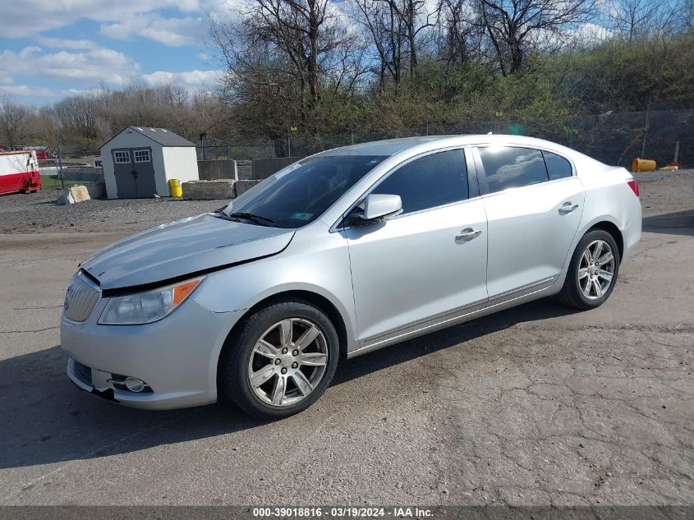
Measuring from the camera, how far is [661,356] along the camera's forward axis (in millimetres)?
4105

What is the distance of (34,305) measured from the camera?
6418mm

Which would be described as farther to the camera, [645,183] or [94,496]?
[645,183]

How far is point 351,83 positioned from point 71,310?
28.0 meters

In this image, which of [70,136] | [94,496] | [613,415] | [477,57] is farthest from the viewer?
[70,136]

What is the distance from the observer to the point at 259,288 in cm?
321

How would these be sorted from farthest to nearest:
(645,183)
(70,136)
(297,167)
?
1. (70,136)
2. (645,183)
3. (297,167)

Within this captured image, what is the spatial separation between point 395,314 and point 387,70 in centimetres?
3049

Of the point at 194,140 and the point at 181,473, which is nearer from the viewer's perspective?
the point at 181,473

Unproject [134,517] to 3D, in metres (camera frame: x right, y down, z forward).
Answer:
(-1.01, 1.23, 2.59)

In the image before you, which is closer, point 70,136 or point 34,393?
point 34,393

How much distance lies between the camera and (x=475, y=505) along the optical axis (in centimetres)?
256

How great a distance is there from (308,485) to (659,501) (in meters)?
1.67

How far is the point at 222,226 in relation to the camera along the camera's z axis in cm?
396

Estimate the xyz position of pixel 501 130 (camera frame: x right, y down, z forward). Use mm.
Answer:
(6106, -5132, 21484)

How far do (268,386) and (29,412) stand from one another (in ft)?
5.65

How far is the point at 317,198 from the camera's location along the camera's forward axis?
13.0 ft

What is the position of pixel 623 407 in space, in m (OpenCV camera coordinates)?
(1.72, 0.92, 3.38)

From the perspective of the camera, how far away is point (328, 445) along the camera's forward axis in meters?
3.15

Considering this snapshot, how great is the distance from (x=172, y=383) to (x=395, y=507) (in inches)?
56.2

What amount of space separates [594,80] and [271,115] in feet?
50.1

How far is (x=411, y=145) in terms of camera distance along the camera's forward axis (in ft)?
14.0

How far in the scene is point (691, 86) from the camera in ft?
70.3
